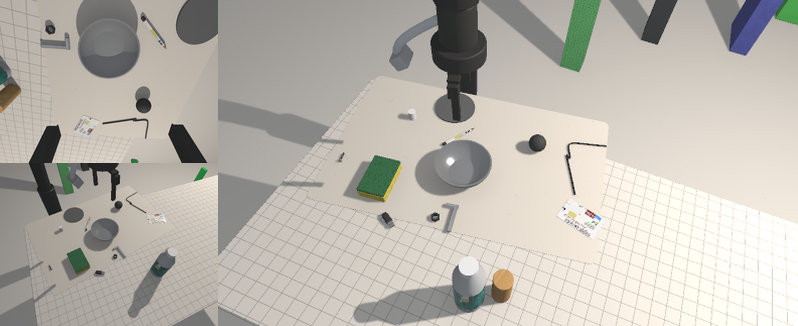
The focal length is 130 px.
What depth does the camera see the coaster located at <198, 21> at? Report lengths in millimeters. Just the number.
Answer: 261
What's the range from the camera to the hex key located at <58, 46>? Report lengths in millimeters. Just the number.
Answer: 281
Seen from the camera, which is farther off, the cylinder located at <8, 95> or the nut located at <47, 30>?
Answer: cylinder
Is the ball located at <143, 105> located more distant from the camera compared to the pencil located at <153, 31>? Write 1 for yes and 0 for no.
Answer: 1
